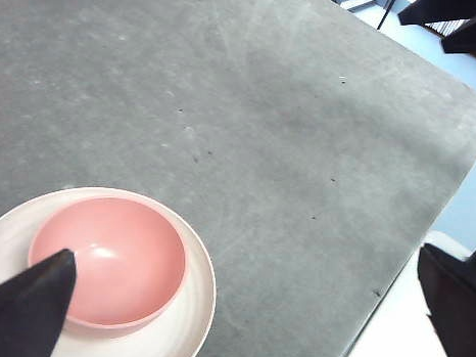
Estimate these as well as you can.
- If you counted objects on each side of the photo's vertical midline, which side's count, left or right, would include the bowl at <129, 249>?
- Left
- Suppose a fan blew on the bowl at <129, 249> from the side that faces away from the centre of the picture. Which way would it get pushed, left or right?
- Right
